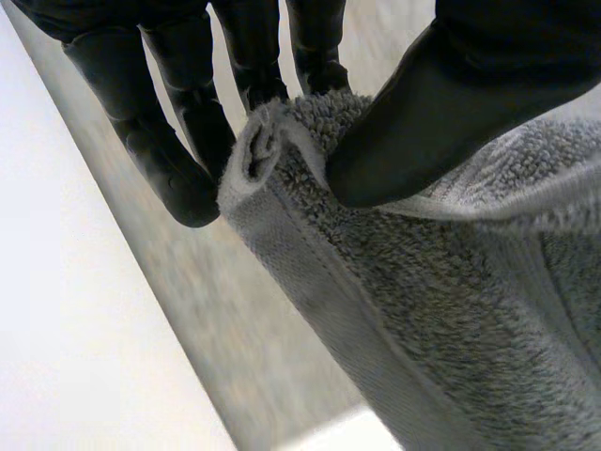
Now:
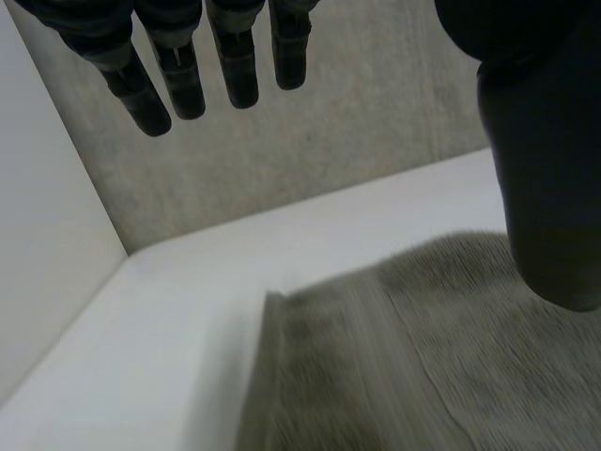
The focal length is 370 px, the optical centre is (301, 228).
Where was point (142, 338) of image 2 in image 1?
out of view
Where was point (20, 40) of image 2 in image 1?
[158, 306]
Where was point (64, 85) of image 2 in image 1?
[188, 330]
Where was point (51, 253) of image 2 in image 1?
out of view
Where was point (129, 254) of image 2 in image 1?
out of view
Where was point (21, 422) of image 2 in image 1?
out of view
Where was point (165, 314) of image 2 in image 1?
out of view
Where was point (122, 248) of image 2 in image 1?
out of view
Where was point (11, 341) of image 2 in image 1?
out of view
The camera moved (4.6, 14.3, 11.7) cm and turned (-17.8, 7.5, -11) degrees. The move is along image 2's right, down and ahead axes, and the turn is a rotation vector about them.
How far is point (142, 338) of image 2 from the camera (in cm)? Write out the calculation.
In image 1: out of view, so can't triangulate
Estimated depth ≈ 36.4 cm
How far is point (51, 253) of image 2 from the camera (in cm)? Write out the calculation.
In image 1: out of view, so can't triangulate
Estimated depth ≈ 44.6 cm
